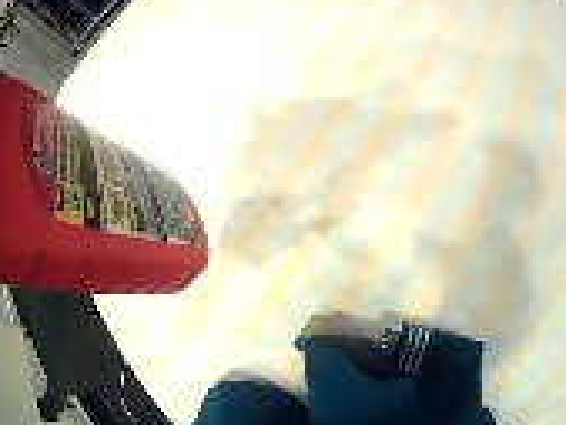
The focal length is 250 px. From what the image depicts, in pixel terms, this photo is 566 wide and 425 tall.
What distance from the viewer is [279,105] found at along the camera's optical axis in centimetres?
32.4

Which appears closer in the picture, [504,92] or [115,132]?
[504,92]

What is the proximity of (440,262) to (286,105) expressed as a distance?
26.7cm

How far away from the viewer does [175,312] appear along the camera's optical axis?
319 millimetres

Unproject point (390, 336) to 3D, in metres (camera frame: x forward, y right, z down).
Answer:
(0.208, 0.092, 0.114)

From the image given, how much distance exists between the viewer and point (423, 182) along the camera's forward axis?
242mm

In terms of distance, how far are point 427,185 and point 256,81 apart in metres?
0.283

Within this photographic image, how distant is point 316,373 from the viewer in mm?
200

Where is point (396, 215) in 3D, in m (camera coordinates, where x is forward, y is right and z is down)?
(0.247, 0.116, 0.007)

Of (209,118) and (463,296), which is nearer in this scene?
(463,296)

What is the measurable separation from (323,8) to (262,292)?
0.451m

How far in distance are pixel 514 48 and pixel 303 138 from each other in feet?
1.089

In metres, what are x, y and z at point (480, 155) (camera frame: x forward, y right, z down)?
(0.221, 0.214, -0.051)

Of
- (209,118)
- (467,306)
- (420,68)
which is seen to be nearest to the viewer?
(467,306)

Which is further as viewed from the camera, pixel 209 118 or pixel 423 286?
pixel 209 118

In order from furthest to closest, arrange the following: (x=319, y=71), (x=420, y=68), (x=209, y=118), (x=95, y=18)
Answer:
(x=95, y=18), (x=209, y=118), (x=319, y=71), (x=420, y=68)

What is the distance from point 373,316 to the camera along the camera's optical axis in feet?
0.780

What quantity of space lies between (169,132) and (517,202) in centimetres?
49.8

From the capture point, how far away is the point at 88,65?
2.199 ft

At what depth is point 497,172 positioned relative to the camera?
21.2 cm

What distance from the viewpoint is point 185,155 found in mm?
367

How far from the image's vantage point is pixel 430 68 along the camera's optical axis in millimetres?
255

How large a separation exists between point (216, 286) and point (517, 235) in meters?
0.337
